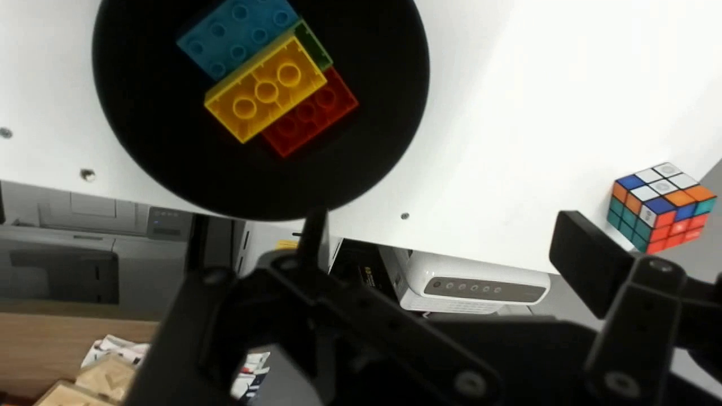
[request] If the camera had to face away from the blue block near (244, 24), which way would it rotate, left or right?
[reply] right
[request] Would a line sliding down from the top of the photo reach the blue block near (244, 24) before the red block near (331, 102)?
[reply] yes
